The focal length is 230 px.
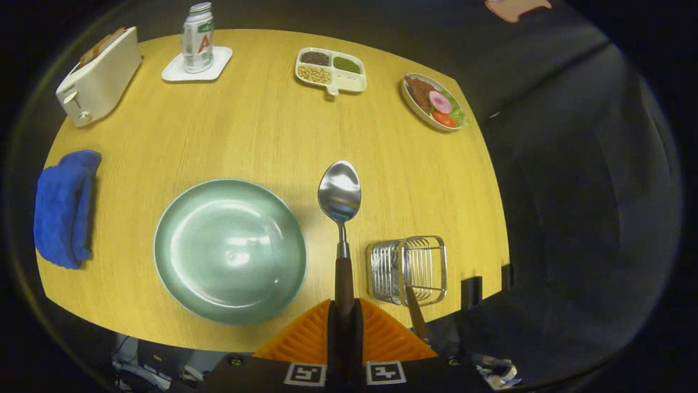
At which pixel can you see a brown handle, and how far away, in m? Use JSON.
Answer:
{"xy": [417, 317], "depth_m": 0.206}

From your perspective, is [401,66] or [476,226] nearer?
[476,226]

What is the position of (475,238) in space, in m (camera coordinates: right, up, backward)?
(0.301, -0.110, -0.473)

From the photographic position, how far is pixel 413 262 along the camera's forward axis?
368 mm

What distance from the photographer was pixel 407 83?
0.51 meters

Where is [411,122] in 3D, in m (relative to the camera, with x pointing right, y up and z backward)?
(0.151, 0.207, -0.509)

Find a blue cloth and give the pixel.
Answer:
[63, 208]

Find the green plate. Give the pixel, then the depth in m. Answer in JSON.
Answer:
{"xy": [231, 250], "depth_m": 0.261}

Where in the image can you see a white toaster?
(99, 77)

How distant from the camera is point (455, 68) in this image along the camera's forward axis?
0.61 m

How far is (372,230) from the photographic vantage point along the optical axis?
14.47 inches

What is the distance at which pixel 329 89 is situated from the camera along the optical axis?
0.41 meters

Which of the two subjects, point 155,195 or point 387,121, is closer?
point 155,195

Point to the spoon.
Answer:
(339,193)

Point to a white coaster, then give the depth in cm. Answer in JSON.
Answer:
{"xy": [221, 60], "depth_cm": 33.6}

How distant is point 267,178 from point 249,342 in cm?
27.9

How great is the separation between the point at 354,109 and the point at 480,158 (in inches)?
16.87

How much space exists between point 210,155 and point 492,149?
0.86 metres

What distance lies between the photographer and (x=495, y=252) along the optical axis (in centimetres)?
49.5

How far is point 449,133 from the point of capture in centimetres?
56.6

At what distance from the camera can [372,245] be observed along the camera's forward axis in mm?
344

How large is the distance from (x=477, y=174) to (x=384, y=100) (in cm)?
34.0

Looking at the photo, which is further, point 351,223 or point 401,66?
point 401,66
